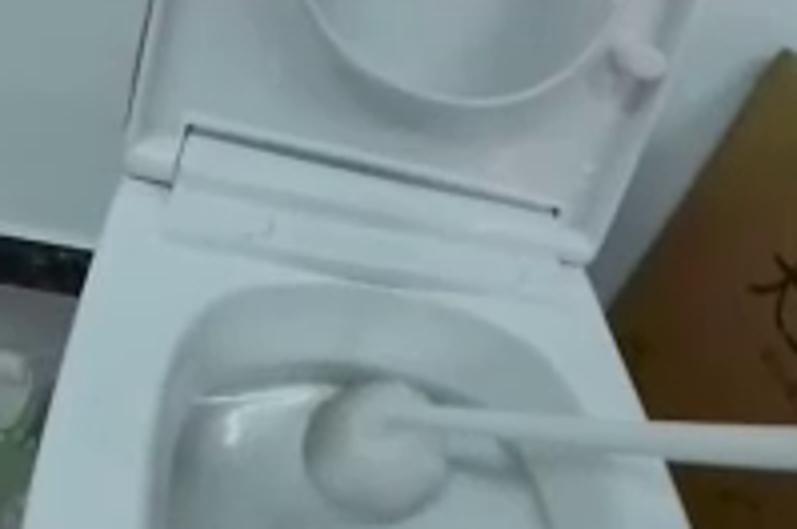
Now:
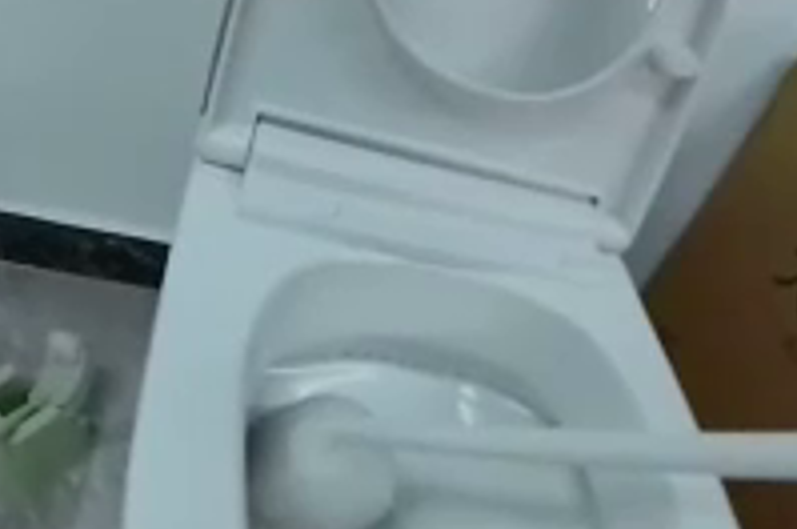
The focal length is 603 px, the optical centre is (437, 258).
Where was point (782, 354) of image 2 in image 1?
[760, 367]
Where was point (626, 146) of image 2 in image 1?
[588, 153]
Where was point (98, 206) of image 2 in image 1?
[49, 218]
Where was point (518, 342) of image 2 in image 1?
[471, 365]
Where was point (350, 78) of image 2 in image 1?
[284, 84]
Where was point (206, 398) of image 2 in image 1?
[110, 443]
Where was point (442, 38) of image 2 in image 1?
[386, 39]
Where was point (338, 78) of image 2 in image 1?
[271, 84]
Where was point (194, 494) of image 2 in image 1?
out of view
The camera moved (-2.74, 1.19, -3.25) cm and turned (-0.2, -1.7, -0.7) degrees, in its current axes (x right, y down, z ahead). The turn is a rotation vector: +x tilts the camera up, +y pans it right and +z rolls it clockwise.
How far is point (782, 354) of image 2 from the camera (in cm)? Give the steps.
In image 1: (760, 367)
Lens distortion: too large to triangulate
Depth: about 71.2 cm
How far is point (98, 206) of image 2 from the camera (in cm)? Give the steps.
In image 1: (49, 218)
Lens distortion: too large to triangulate
Depth: about 77.7 cm
